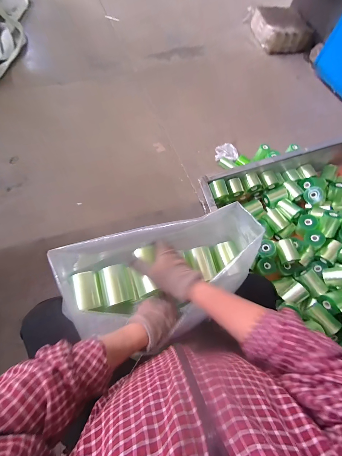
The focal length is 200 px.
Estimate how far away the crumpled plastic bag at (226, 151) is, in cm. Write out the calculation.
Edge pixels: (215, 154), (238, 154)
True size ≈ 13.1 cm
Apparent size = 238 - 215 = 23 px
Distance from the camera = focal length * true size / apparent size = 200 * 13.1 / 23 = 113.9 cm
